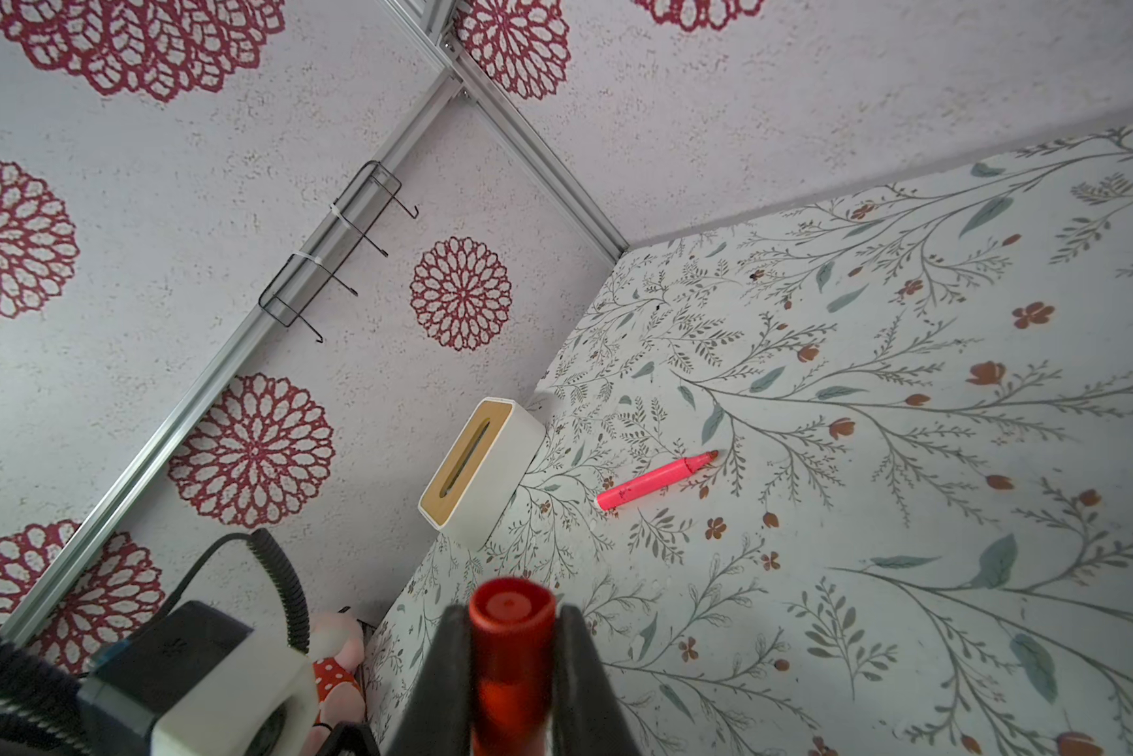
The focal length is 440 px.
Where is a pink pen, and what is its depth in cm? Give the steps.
Position in the image: (686, 466)
Endpoints: (597, 505), (717, 454)
Apparent size = √((717 - 597)² + (505 - 454)²) = 130 px
Physical size ≈ 11.6 cm
Distance = focal length · physical size / apparent size = 440 · 11.6 / 130 = 39.3 cm
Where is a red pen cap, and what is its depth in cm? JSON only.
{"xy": [512, 606], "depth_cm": 8.4}
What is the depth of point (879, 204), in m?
0.378
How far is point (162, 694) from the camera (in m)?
0.107
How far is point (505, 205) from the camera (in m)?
0.724
